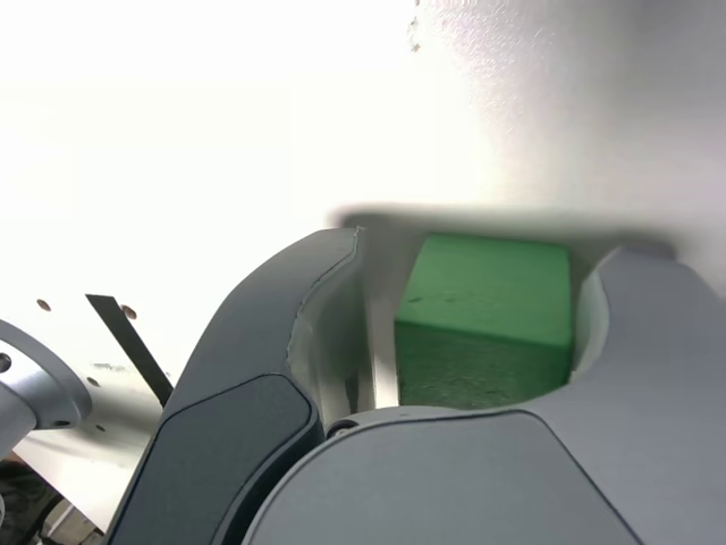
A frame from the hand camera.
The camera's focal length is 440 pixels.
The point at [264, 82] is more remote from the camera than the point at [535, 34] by 27mm.
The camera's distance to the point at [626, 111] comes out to 100mm.
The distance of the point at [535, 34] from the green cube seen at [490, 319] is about 64mm.
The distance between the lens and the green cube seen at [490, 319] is 102mm.
